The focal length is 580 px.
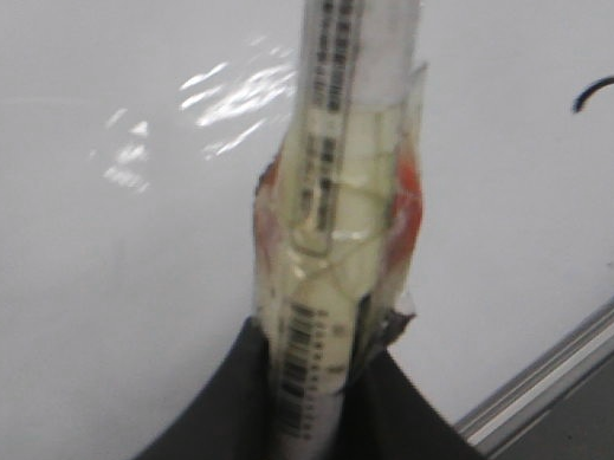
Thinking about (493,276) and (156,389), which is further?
(493,276)

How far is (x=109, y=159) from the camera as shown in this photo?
0.565 feet

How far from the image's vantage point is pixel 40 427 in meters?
0.18

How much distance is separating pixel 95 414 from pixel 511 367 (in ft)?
0.52

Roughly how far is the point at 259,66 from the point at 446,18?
7.0cm

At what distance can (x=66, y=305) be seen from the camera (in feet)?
0.58

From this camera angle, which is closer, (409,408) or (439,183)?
(409,408)

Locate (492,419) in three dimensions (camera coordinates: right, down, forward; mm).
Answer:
(74, 75, 238)

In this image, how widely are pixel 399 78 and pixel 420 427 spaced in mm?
46

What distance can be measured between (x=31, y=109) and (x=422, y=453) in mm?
141

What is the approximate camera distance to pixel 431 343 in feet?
0.74

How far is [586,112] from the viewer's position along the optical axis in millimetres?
232

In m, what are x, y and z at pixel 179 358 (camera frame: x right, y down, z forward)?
(-0.041, 0.041, 0.191)

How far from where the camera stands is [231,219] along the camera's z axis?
0.619 feet

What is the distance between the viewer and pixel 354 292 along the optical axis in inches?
3.35

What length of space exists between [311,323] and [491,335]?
0.17 m

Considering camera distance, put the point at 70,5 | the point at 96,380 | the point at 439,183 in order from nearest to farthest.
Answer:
the point at 70,5 < the point at 96,380 < the point at 439,183

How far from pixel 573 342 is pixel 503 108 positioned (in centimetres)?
10.6

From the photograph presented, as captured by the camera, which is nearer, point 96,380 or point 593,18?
point 96,380

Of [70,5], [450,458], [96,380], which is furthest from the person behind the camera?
[96,380]

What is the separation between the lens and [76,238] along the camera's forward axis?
0.568ft

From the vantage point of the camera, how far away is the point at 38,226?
169 millimetres

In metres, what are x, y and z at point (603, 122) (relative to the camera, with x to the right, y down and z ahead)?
(0.120, -0.044, 0.236)
